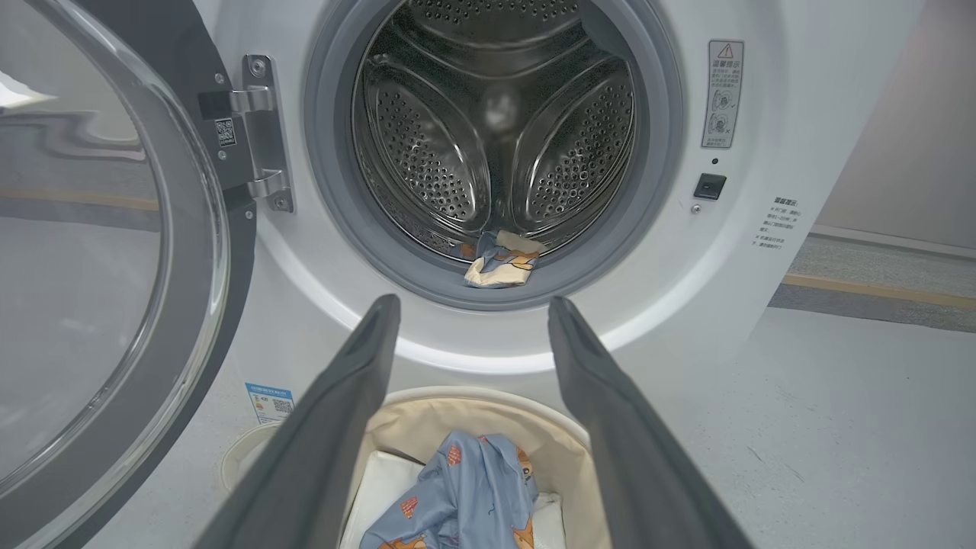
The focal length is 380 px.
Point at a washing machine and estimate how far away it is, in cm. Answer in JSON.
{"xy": [272, 153], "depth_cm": 34.1}
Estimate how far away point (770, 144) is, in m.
0.293
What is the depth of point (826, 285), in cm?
104.2
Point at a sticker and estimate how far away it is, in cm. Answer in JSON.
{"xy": [727, 59], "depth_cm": 27.6}
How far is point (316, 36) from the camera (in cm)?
29.0
